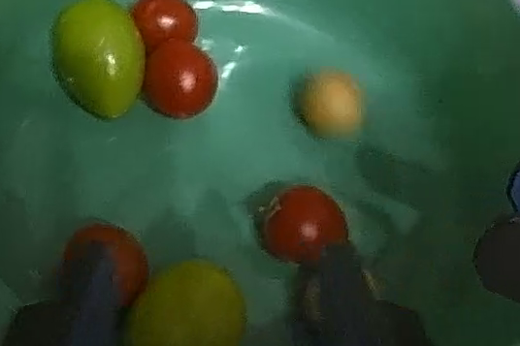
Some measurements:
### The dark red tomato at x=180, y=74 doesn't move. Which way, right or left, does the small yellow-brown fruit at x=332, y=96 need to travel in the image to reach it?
Left

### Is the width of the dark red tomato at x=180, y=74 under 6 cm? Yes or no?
Yes

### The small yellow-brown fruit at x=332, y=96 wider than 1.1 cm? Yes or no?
Yes

